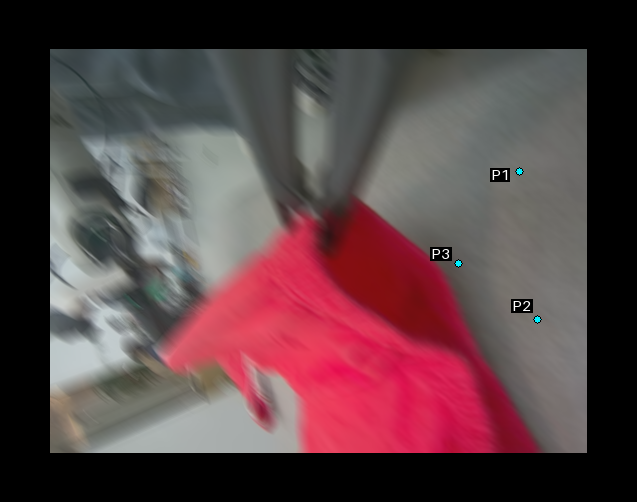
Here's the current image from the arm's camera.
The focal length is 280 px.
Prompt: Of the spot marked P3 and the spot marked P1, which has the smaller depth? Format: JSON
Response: {"result": "spot marked P1"}

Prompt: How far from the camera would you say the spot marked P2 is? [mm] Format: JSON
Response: {"result_mm": 107}

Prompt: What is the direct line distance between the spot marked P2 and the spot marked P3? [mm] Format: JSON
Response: {"result_mm": 40}

